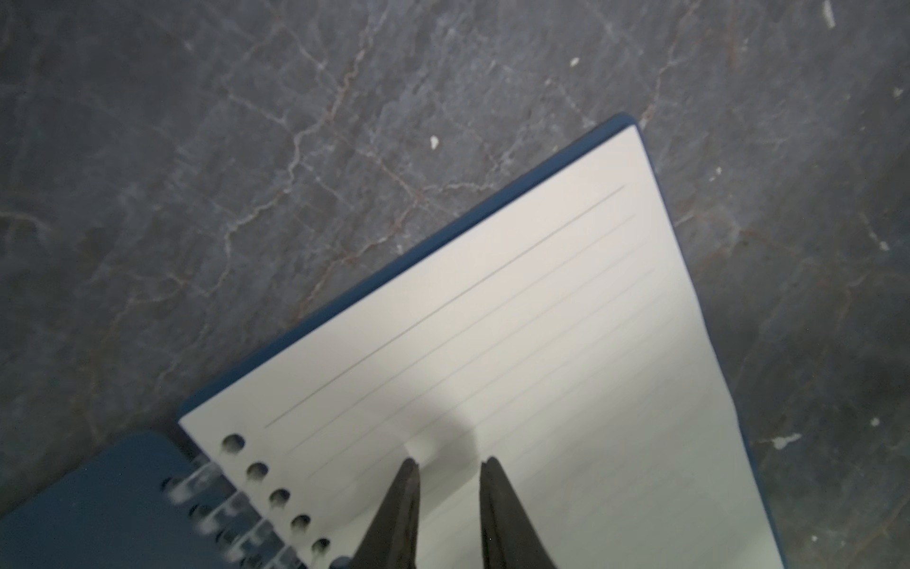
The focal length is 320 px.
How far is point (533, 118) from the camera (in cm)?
9.1
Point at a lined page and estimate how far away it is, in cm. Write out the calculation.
Position in the image: (532, 352)
Edge pixels: (255, 505), (710, 345)
Apparent size = sqrt((710 - 255)^2 + (505 - 345)^2) = 482 px
Physical size ≈ 15.7 cm
Depth = focal length * physical size / apparent size = 320 * 15.7 / 482 = 10.4 cm
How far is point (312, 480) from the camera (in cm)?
9.2
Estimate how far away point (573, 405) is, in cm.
10.7
